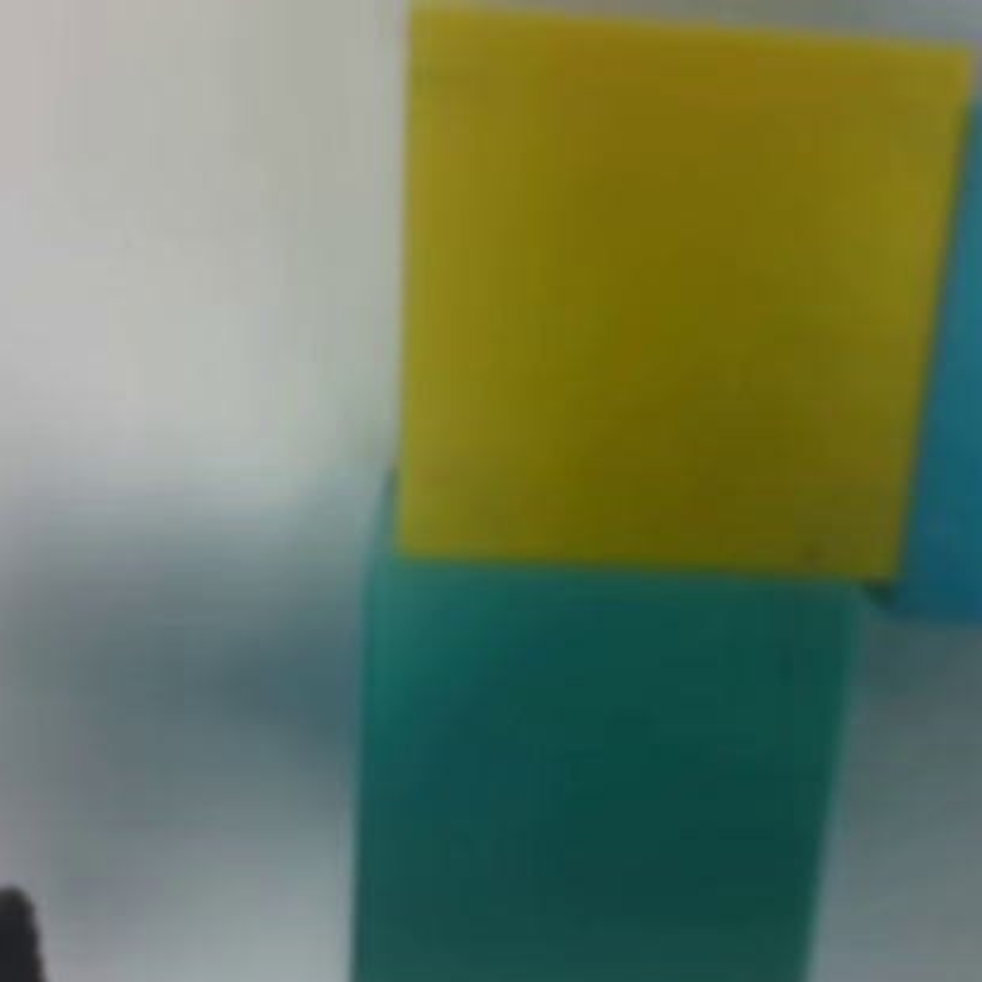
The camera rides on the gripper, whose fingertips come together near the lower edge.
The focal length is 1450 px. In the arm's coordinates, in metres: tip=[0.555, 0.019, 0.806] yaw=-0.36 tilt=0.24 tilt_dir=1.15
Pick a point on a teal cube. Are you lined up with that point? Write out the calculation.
Teal cube: at (601, 775)
Going straight down, the gripper lands at: (595, 909)
Gap right in the image ≈ 0.000 m
Gap up in the image ≈ 0.013 m
Image right, in the arm's axes = (cos(yaw), sin(yaw)) = (cos(-0.36), sin(-0.36)) = (0.936, -0.352)
Image up, in the arm's axes = (-sin(yaw), cos(yaw)) = (0.352, 0.936)
Move = gap right × image right + gap up × image up = 0.000 × (0.936, -0.352) + 0.013 × (0.352, 0.936) = (0.005, 0.012) m
Target = tip + move = (0.555, 0.019) + (0.005, 0.012) = (0.560, 0.031) m
Distance to move = √(0.005² + 0.012²) = 0.013 m
Lined up (within 0.02 m)? 0.013 < 0.02, so yes
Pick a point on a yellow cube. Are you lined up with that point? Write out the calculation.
Yellow cube: at (673, 289)
Going straight down, the gripper lands at: (595, 909)
Gap right in the image ≈ 0.004 m
Gap up in the image ≈ 0.053 m
Image right, in the arm's axes = (cos(yaw), sin(yaw)) = (cos(-0.36), sin(-0.36)) = (0.936, -0.352)
Image up, in the arm's axes = (-sin(yaw), cos(yaw)) = (0.352, 0.936)
Move = gap right × image right + gap up × image up = 0.004 × (0.936, -0.352) + 0.053 × (0.352, 0.936) = (0.022, 0.048) m
Target = tip + move = (0.555, 0.019) + (0.022, 0.048) = (0.577, 0.067) m
Distance to move = √(0.022² + 0.048²) = 0.053 m
Lined up (within 0.02 m)? 0.053 ≥ 0.02, so no
